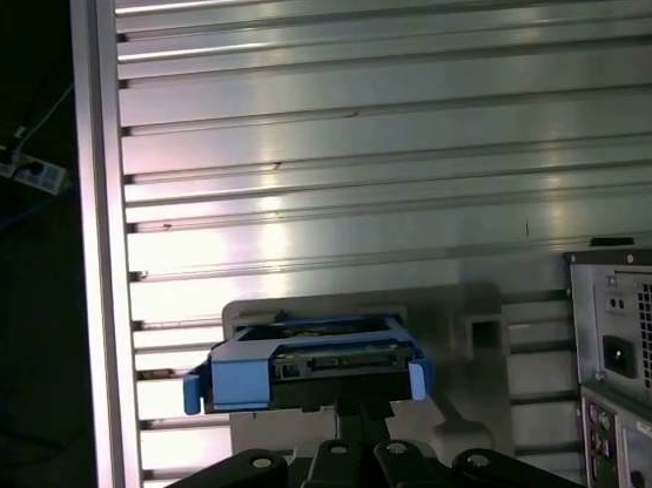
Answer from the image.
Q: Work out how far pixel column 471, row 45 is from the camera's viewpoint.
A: About 37.5 centimeters
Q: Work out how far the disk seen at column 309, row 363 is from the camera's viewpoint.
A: About 21.8 centimeters
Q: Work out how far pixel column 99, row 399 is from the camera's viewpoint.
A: About 37.7 centimeters
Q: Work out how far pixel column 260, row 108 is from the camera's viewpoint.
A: About 38.0 centimeters
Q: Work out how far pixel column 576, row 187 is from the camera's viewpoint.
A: About 36.9 centimeters
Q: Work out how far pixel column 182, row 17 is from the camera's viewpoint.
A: About 38.5 centimeters
